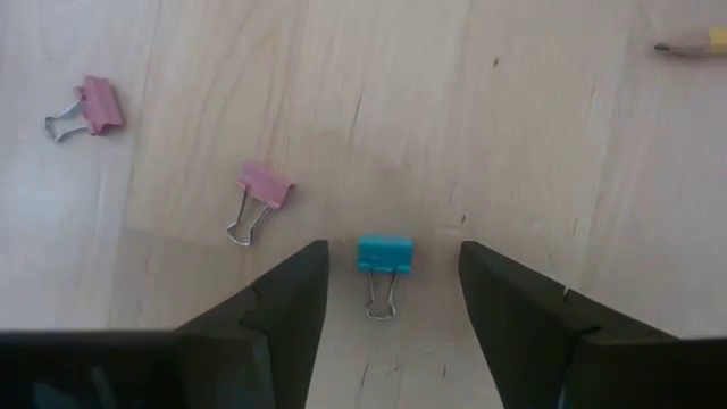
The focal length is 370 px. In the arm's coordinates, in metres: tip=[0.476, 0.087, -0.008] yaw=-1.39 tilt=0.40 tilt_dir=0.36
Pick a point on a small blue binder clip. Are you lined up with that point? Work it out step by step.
Small blue binder clip: at (384, 250)
Going straight down, the gripper lands at: (397, 267)
Error right in the picture ≈ -0.004 m
Error up in the picture ≈ 0.006 m
Picture right, in the arm's axes = (cos(yaw), sin(yaw)) = (cos(-1.39), sin(-1.39)) = (0.180, -0.984)
Picture up, in the arm's axes = (-sin(yaw), cos(yaw)) = (0.984, 0.180)
Move = error right * picture right + error up * picture up = -0.004 * (0.180, -0.984) + 0.006 * (0.984, 0.180) = (0.005, 0.005) m
New position = tip + move = (0.476, 0.087) + (0.005, 0.005) = (0.481, 0.092) m
Length of the move = sqrt(0.005^2 + 0.005^2) = 0.007 m
Lined up (within 0.02 m)? 0.007 < 0.02, so yes
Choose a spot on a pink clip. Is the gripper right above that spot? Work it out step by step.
Pink clip: at (97, 102)
Going straight down, the gripper lands at: (397, 267)
Error right in the picture ≈ -0.091 m
Error up in the picture ≈ 0.049 m
Picture right, in the arm's axes = (cos(yaw), sin(yaw)) = (cos(-1.39), sin(-1.39)) = (0.180, -0.984)
Picture up, in the arm's axes = (-sin(yaw), cos(yaw)) = (0.984, 0.180)
Move = error right * picture right + error up * picture up = -0.091 * (0.180, -0.984) + 0.049 * (0.984, 0.180) = (0.032, 0.098) m
New position = tip + move = (0.476, 0.087) + (0.032, 0.098) = (0.508, 0.185) m
Length of the move = sqrt(0.032^2 + 0.098^2) = 0.103 m
Lined up (within 0.02 m)? 0.103 >= 0.02, so no
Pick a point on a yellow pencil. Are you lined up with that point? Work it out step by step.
Yellow pencil: at (702, 44)
Going straight down, the gripper lands at: (397, 267)
Error right in the picture ≈ 0.082 m
Error up in the picture ≈ 0.062 m
Picture right, in the arm's axes = (cos(yaw), sin(yaw)) = (cos(-1.39), sin(-1.39)) = (0.180, -0.984)
Picture up, in the arm's axes = (-sin(yaw), cos(yaw)) = (0.984, 0.180)
Move = error right * picture right + error up * picture up = 0.082 * (0.180, -0.984) + 0.062 * (0.984, 0.180) = (0.076, -0.070) m
New position = tip + move = (0.476, 0.087) + (0.076, -0.070) = (0.552, 0.017) m
Length of the move = sqrt(0.076^2 + (-0.070)^2) = 0.103 m
Lined up (within 0.02 m)? 0.103 >= 0.02, so no
